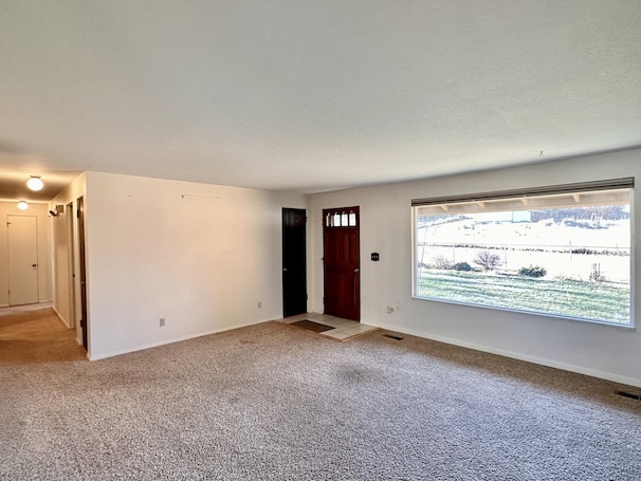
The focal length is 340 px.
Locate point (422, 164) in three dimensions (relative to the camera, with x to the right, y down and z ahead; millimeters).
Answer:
(1218, -910, 4122)

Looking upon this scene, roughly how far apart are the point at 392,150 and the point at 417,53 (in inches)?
72.0

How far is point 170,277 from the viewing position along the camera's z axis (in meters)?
5.04

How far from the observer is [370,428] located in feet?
9.10

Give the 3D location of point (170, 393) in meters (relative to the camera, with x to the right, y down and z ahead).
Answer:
(-1.48, 1.52, 3.37)

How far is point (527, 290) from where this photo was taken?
438 centimetres

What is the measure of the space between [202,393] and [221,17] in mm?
3245

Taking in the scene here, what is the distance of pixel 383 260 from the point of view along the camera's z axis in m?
5.85

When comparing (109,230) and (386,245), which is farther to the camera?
(386,245)

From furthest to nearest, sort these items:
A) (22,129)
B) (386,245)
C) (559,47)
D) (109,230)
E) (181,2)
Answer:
(386,245) > (109,230) > (22,129) > (559,47) > (181,2)

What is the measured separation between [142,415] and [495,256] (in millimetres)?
4505

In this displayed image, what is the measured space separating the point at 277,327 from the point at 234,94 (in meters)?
4.53

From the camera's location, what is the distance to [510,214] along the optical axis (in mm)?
4547

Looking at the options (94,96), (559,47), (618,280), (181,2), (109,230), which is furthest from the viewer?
(109,230)

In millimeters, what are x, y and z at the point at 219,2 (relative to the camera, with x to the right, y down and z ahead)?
(-367, -862, 1232)

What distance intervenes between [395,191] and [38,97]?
15.4 ft

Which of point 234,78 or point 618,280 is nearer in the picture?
point 234,78

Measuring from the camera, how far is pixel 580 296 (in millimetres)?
3977

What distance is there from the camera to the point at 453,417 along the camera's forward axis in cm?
296

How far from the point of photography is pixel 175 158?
362 cm

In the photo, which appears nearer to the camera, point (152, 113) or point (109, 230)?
point (152, 113)

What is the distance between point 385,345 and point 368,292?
1.31m

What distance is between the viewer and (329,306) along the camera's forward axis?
22.3 feet
